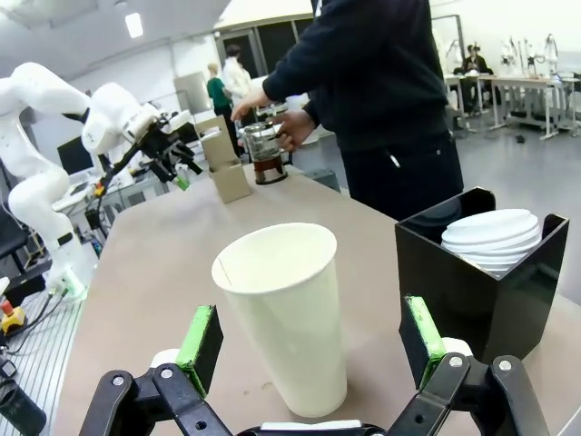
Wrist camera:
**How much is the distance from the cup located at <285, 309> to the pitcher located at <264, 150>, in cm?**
Approx. 78.1 centimeters.

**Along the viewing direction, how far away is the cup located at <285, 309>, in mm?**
Approx. 196 millimeters.

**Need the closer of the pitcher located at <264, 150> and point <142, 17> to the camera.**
The pitcher located at <264, 150>.

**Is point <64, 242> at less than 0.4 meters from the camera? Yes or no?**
No.

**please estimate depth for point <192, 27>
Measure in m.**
Approx. 5.169 meters.

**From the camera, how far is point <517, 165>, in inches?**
Approx. 112.1 inches.

